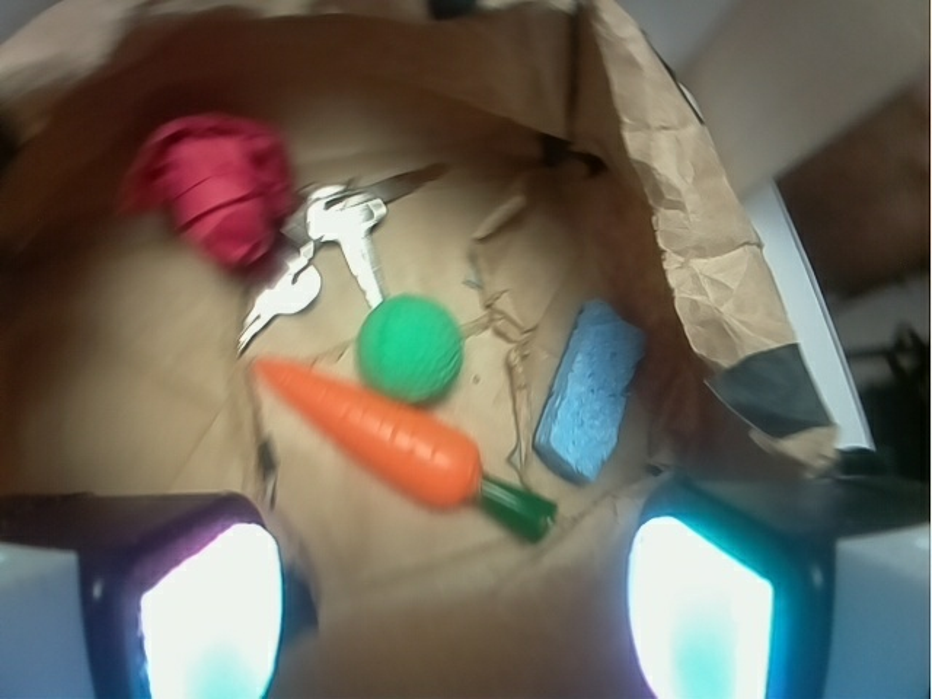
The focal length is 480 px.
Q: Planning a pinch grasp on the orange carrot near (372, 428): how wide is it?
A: 2.6 cm, roughly.
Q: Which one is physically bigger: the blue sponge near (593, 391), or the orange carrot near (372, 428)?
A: The orange carrot comes out bigger.
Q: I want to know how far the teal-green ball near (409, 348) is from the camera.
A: About 17.5 cm from the camera.
